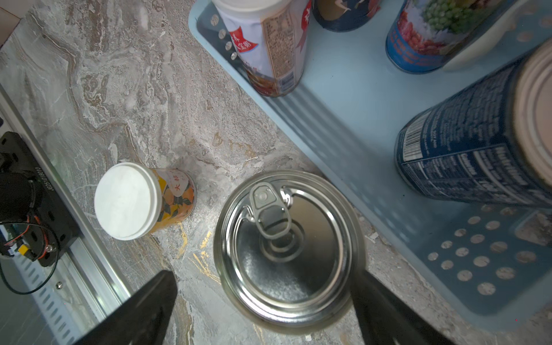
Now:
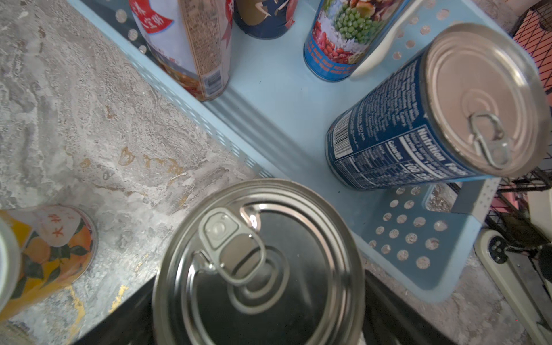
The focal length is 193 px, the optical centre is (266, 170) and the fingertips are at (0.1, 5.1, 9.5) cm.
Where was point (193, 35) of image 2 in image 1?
[272, 50]
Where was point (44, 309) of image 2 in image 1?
[167, 233]
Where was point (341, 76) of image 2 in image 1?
[430, 67]
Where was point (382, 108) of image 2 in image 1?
[461, 116]
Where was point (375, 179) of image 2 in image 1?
[446, 190]
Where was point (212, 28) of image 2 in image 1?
[288, 42]
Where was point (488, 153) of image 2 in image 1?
out of view
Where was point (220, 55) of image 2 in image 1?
[294, 59]
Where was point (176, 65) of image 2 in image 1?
[257, 72]
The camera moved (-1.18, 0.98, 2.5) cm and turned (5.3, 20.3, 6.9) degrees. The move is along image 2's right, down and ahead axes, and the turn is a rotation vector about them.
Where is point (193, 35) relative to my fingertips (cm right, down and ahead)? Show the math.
Same point in image 1: (272, 50)
Lens distortion: small
Without the rotation = (272, 50) rotated by (-5.3, -20.3, -6.9) degrees = (189, 71)
Parallax in y = 71 - 35 = 36 px
Pixels from centre = 71 - 170 = -99 px
Depth = (focal length * move down - pixels from centre * move ahead) / parallax = (193 * 0.98 - (-99) * 2.5) / 36 = (189.14 - (-247.5)) / 36 = 436.64 / 36 = 12.1 cm
Right of the camera: about -4.6 cm
Down from the camera: about -7.9 cm
Offset = (right, down, depth) - fingertips = (-4.6, -7.9, 12.1) - (0.1, 5.1, 9.5) = (-4.7, -13.0, 2.6) cm
Between the fingers? no
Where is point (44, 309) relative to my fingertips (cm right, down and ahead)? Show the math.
Same point in image 1: (167, 233)
Lens distortion: small
Without the rotation = (167, 233) rotated by (-5.3, -20.3, -6.9) degrees = (62, 298)
Parallax in x = 62 - 44 = 18 px
Pixels from centre = 62 - 266 = -204 px
Depth = (focal length * move right - pixels from centre * move ahead) / parallax = (193 * (-1.18) - (-204) * 2.5) / 18 = (-227.74 - (-510)) / 18 = 282.26 / 18 = 15.7 cm
Right of the camera: about -18.1 cm
Down from the camera: about 10.6 cm
Offset = (right, down, depth) - fingertips = (-18.1, 10.6, 15.7) - (0.1, 5.1, 9.5) = (-18.2, 5.5, 6.2) cm
Between the fingers? no
